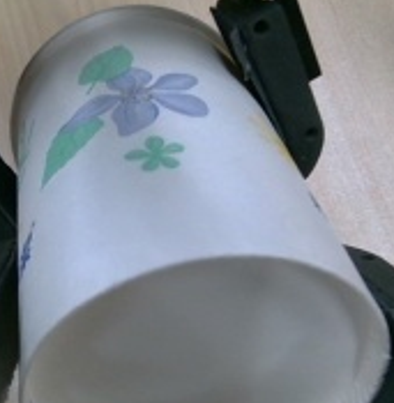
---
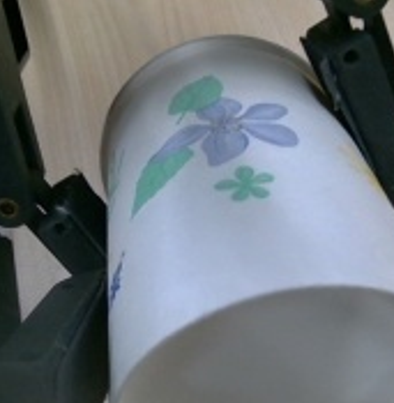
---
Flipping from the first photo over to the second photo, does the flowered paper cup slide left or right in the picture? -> Right.
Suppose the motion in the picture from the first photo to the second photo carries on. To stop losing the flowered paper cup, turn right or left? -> Right.
